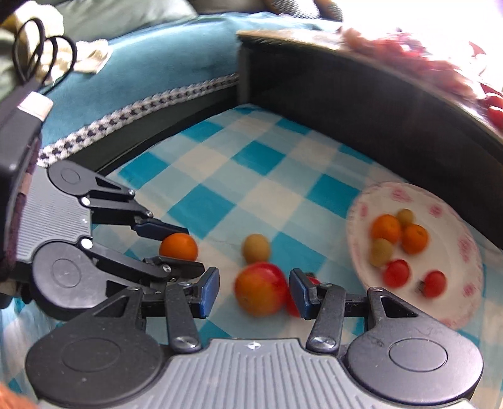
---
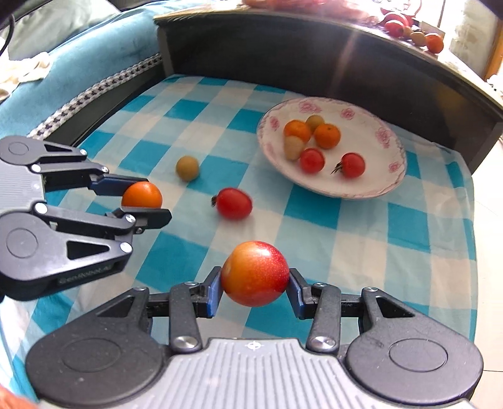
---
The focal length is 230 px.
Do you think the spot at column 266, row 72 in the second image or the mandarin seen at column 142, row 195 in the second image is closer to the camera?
It looks like the mandarin seen at column 142, row 195 in the second image is nearer.
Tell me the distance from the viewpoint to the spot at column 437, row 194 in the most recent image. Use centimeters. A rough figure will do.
About 23 centimetres from the camera.
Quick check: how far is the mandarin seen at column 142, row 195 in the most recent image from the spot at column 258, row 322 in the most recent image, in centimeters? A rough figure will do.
My estimate is 13 centimetres.
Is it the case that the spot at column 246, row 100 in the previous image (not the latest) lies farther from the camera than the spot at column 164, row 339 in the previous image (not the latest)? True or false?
true
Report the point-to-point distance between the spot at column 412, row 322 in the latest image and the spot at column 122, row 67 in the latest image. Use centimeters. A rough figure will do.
Looks like 51 centimetres.
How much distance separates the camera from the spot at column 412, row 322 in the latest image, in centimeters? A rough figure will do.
Maybe 6 centimetres.
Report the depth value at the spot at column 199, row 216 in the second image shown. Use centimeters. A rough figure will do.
Looks like 23 centimetres.
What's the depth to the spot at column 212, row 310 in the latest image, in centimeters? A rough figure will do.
Estimated at 9 centimetres.
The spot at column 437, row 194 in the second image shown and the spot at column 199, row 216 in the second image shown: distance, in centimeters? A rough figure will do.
Around 29 centimetres, point to point.
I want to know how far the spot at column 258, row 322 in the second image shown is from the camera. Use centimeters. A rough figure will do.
17 centimetres.
